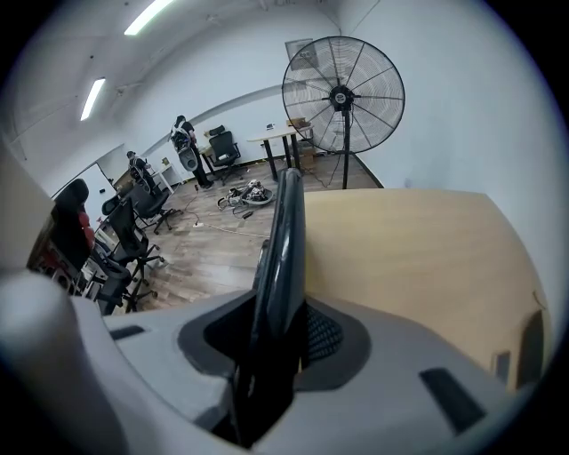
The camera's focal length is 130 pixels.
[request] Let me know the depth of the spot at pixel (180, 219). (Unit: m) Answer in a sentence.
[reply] That's 2.15 meters.
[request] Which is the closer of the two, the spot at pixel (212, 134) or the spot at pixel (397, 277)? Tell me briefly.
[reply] Looks like the spot at pixel (397, 277).
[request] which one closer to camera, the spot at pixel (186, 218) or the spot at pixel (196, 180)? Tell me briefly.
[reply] Should be the spot at pixel (186, 218).
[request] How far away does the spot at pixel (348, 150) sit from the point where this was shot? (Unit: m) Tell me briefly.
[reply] Roughly 0.90 meters from the viewpoint.
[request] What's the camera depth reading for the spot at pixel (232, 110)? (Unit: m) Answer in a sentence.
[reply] It's roughly 2.21 meters from the lens.
